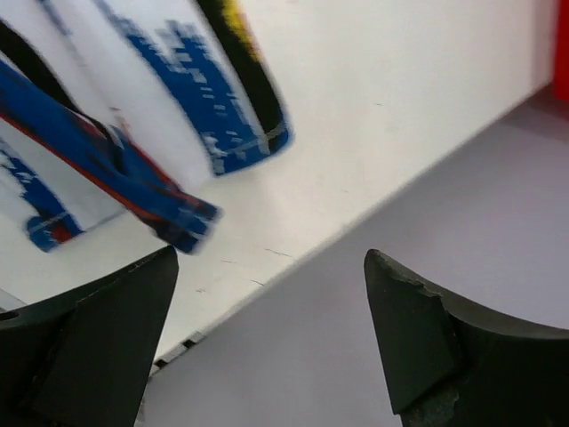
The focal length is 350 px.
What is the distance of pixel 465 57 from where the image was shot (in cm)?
24.6

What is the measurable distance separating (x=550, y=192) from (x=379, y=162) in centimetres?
14.0

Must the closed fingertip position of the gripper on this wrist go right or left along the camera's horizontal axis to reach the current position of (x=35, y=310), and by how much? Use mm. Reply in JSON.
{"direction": "left", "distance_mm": 52}

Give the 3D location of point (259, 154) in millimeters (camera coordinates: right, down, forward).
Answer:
(-16, -39, 211)

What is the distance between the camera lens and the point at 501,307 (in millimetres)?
237

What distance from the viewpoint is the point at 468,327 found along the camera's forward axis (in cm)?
6.9

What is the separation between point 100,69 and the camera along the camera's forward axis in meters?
0.166

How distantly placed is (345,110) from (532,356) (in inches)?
7.96

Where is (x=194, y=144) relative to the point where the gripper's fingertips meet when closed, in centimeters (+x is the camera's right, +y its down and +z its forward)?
(-4.6, -5.9, 5.0)

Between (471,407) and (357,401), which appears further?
(357,401)

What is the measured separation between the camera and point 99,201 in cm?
19.8

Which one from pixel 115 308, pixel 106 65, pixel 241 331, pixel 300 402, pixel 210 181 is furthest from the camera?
pixel 241 331

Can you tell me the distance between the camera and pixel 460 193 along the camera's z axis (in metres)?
0.302

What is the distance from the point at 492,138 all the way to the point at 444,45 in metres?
0.115

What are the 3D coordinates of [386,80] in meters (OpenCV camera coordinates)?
(0.067, -0.092, 0.230)

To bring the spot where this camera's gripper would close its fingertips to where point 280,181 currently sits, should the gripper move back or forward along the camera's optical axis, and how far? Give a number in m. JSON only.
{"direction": "forward", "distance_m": 0.088}

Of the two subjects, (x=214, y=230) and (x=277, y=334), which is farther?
(x=277, y=334)

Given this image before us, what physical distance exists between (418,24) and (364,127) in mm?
71

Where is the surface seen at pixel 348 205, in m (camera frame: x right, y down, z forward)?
(0.050, -0.010, 0.272)

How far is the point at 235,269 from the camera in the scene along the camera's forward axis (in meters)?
0.260

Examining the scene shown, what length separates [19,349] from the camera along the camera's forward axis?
6.2 cm

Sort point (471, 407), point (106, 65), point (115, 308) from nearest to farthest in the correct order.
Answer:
point (471, 407) < point (115, 308) < point (106, 65)

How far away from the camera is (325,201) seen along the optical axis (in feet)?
0.856

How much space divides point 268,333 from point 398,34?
248mm

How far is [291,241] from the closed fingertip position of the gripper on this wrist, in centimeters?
11.8

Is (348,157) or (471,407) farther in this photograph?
(348,157)

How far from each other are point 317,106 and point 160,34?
3.89 inches
